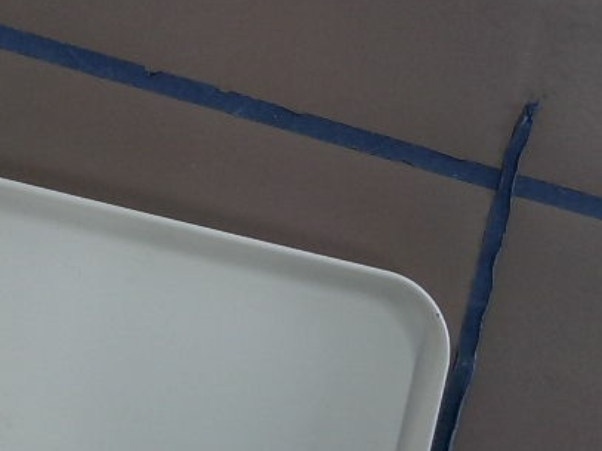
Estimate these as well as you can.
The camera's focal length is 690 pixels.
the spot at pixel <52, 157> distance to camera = 28.7 cm
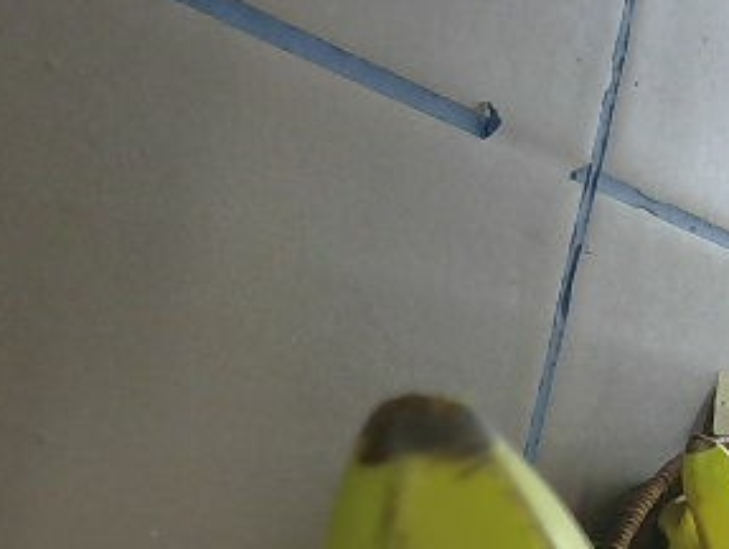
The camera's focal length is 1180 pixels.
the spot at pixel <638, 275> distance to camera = 66.2 cm
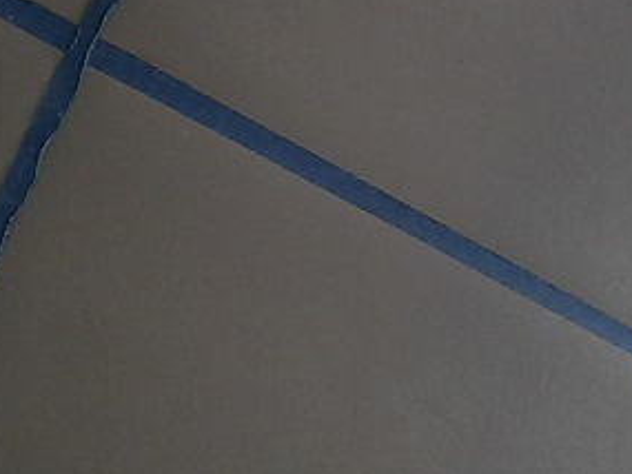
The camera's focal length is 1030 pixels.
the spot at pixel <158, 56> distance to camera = 34.9 cm
